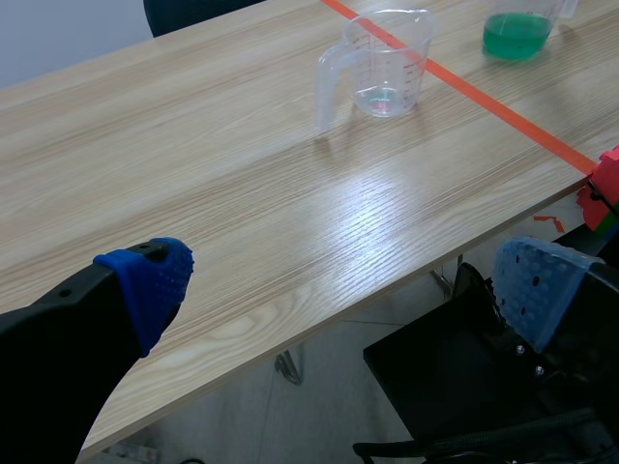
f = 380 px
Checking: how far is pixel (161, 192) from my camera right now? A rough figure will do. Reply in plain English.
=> Pixel (161, 192) is at a depth of 40 cm.
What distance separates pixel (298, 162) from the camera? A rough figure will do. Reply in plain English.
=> Pixel (298, 162) is at a depth of 40 cm.
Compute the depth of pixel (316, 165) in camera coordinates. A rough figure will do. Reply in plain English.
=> The distance from the camera to pixel (316, 165) comes out to 40 cm.
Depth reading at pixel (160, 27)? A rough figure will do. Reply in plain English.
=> Judging by eye, pixel (160, 27) is 64 cm from the camera.
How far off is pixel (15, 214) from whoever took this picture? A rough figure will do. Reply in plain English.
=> Pixel (15, 214) lies at roughly 40 cm from the camera.
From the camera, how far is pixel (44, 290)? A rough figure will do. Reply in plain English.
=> The camera sees pixel (44, 290) at a depth of 34 cm.
